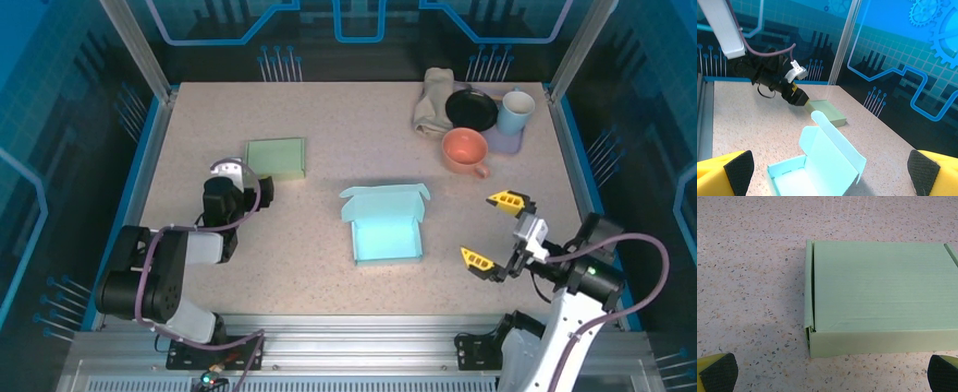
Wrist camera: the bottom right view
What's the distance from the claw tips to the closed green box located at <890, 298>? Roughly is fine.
Roughly 9 centimetres.

